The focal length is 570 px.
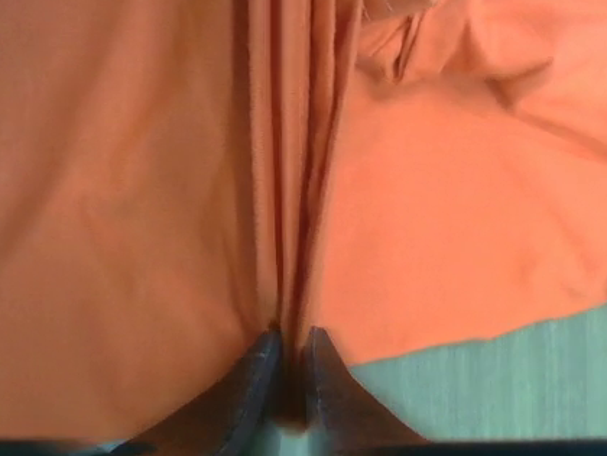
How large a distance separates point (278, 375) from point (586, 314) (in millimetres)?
179

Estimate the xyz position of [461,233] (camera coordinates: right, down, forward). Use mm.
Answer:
(58, 2, 208)

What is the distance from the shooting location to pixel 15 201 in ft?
0.480

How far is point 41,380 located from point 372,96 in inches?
5.08

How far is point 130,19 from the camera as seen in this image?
0.155 meters

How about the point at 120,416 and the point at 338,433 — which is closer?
the point at 338,433

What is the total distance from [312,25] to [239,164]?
0.043 meters

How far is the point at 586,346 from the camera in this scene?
256mm

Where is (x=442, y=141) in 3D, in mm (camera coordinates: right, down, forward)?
(49, -30, 202)

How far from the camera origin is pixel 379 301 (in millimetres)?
194

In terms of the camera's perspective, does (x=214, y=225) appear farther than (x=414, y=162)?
No

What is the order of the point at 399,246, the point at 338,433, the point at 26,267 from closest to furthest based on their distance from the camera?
the point at 338,433 → the point at 26,267 → the point at 399,246

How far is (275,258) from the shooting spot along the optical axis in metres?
0.155

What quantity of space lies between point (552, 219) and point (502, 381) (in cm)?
7.0

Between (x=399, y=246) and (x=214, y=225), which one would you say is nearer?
(x=214, y=225)

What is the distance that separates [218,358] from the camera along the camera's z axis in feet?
0.531

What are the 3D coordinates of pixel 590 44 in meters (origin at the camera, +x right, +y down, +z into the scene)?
(0.107, -0.068, 0.215)

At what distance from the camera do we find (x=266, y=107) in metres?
0.157

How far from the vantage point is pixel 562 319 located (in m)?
0.248

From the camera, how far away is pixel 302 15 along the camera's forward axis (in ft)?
0.521

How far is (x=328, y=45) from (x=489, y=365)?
0.145 metres

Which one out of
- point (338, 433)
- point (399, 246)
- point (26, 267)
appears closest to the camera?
point (338, 433)
